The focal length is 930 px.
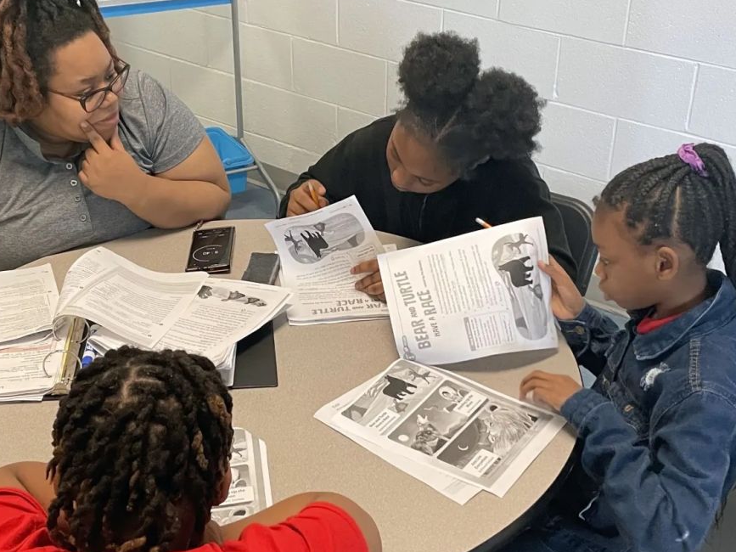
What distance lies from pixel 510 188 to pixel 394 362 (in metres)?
0.50

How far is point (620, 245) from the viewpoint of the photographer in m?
1.30

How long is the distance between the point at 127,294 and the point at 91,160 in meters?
0.30

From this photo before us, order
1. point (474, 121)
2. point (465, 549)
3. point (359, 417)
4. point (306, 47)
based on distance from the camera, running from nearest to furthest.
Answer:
point (465, 549)
point (359, 417)
point (474, 121)
point (306, 47)

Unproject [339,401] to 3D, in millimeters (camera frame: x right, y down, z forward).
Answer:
(-42, 184, 1357)

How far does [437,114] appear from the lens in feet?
5.59

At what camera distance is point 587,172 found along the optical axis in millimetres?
2725

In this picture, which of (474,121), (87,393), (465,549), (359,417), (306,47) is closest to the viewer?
(87,393)

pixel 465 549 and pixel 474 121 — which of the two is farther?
pixel 474 121

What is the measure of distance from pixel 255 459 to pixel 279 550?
0.33 metres

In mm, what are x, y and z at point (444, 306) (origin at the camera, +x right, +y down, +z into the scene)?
(121, 49, 1463)

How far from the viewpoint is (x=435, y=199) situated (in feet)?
6.13

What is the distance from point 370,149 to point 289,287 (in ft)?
1.46

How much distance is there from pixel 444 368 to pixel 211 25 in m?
2.41

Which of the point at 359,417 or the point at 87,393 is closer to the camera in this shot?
the point at 87,393

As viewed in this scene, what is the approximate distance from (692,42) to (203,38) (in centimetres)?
187

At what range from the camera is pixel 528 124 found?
5.73ft

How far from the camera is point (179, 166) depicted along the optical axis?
1.88 metres

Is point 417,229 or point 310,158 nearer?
point 417,229

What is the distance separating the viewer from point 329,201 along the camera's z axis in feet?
6.62

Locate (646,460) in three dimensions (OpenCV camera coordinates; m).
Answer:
(0.35, 0.23, 1.17)

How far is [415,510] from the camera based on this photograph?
1153mm

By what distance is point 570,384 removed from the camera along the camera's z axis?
1.31m
